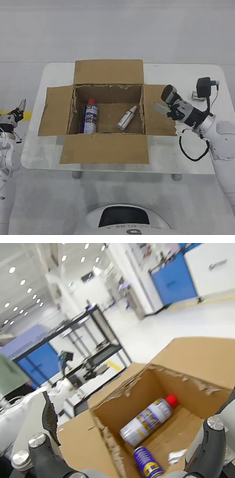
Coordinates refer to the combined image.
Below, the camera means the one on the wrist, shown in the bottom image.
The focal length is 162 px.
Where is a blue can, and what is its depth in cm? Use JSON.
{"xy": [148, 464], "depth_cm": 37.2}
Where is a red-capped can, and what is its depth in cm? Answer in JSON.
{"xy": [148, 420], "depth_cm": 46.7}
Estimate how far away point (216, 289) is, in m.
3.09
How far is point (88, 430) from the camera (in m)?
0.39
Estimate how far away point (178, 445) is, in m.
0.42
